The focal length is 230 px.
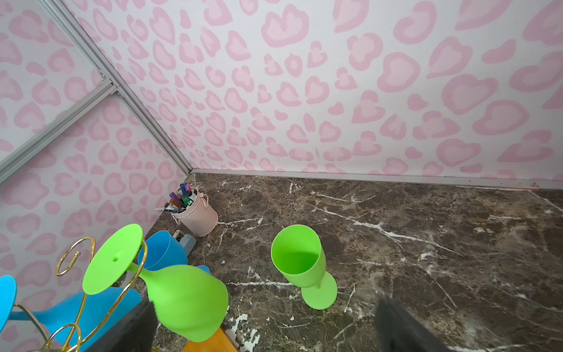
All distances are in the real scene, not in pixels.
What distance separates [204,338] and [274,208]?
0.382 metres

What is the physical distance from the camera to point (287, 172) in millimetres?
736

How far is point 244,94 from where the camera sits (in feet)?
1.987

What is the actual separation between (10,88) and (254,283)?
74.8 centimetres

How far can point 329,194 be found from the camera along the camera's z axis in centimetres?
62.7

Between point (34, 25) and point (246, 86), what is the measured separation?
0.568 m

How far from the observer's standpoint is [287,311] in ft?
1.547

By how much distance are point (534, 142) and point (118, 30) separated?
0.959m

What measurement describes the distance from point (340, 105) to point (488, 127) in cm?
27.2

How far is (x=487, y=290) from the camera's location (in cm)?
40.1

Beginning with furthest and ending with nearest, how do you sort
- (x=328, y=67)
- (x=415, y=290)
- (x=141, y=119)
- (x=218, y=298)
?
(x=141, y=119) > (x=328, y=67) > (x=415, y=290) > (x=218, y=298)

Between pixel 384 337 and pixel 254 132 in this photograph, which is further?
pixel 254 132

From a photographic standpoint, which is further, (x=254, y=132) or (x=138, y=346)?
(x=254, y=132)

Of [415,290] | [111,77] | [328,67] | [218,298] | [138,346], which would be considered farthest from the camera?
[111,77]

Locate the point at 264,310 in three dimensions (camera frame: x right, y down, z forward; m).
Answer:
(-0.037, 0.269, 0.486)

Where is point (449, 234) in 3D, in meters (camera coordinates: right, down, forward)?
(0.325, 0.106, 0.474)

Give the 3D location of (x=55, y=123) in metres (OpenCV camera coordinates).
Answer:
(-0.611, -0.133, 0.577)

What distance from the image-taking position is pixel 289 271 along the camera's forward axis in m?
0.406

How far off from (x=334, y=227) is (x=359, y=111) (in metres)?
0.254

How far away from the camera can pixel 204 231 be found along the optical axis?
670 mm

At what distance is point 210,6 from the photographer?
0.479 m

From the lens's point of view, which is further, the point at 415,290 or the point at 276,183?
the point at 276,183

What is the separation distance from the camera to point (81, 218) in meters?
0.660
